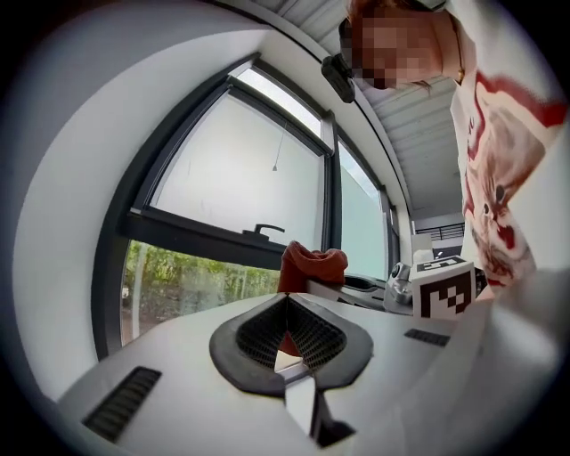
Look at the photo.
Operator: 70 cm: is the point at (176,207) farther than that from the camera? Answer yes or no.
Robot: No
Operator: How far do you reckon the point at (362,217) is from the point at (263,154)? Measure in centimeters. A rough figure will do. Tell me briefly.
Robot: Just about 113 cm.
Operator: Quick one: depth of the point at (263,154)? Measure in centimeters. A rough figure will do. Answer in a sentence.
Robot: The depth is 66 cm.
Operator: For the point at (213,192) and the point at (256,212), whose distance to the camera is larger? Tell me briefly.
Robot: Looks like the point at (256,212).
Operator: Depth difference? the point at (402,197) vs. the point at (184,155). Measure in centimeters. A rough figure will do. Tell me briefly.
Robot: Something like 181 cm.
